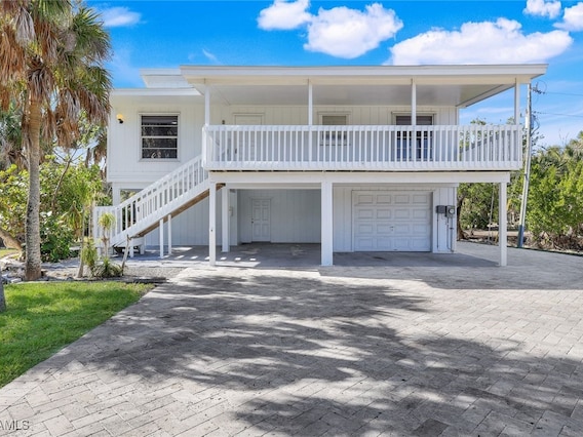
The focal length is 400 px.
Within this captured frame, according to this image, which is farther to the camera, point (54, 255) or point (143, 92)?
point (143, 92)

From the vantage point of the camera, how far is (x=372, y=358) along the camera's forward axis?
418 centimetres

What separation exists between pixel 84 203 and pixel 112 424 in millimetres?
8122

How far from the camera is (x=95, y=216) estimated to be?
11544 millimetres

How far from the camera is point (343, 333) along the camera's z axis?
4997 mm

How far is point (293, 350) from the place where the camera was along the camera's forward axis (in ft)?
14.4

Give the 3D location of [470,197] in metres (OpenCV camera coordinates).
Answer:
(9.88, -1.16, 22.35)

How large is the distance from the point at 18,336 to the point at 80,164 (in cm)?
1343

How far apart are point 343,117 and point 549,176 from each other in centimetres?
955

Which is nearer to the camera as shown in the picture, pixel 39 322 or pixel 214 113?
pixel 39 322

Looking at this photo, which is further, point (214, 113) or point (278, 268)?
point (214, 113)

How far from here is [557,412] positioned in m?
3.08

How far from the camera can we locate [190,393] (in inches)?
131

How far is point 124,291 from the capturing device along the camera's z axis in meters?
7.11

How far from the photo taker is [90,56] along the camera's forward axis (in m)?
8.13

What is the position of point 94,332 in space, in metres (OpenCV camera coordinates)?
(-2.43, 1.41, 4.93)

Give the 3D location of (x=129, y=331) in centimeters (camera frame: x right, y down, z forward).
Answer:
(-201, 141, 498)

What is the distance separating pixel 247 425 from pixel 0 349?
308 cm

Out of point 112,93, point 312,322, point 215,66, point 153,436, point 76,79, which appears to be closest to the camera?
point 153,436

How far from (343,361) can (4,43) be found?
721 cm

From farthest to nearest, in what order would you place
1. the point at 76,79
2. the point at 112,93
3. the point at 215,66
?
the point at 112,93 → the point at 215,66 → the point at 76,79

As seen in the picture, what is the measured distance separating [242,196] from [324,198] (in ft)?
20.6

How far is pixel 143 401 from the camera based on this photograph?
318 centimetres
